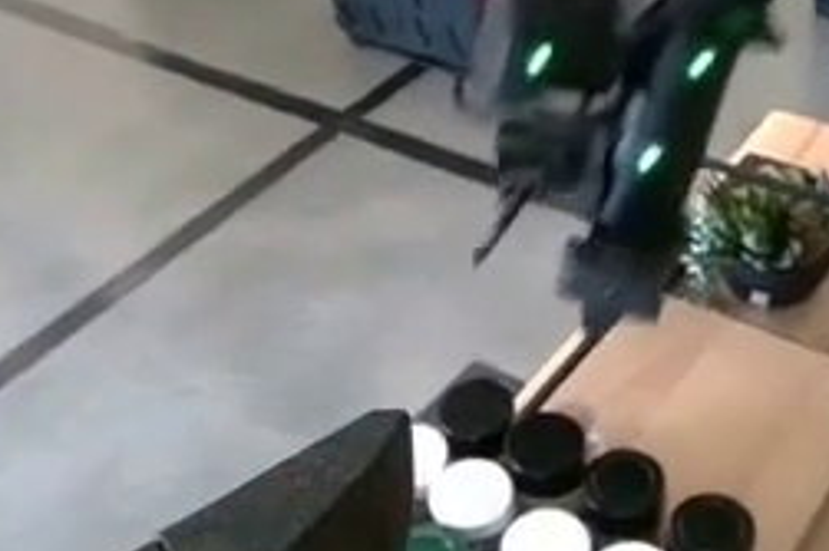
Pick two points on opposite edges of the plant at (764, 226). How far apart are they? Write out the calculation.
Real size ≈ 8.3 cm
Edge pixels: (764, 163), (764, 272)
Size in pixels = 272 - 163 = 109 px
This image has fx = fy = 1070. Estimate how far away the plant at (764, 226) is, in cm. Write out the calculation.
Depth = focal length · real size / size in pixels = 1070 · 8.3 / 109 = 81.5 cm
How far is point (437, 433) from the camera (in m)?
0.59
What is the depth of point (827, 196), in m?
0.79
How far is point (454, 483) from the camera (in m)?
0.56
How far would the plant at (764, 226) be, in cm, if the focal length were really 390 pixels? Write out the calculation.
Depth = focal length · real size / size in pixels = 390 · 8.3 / 109 = 29.7 cm
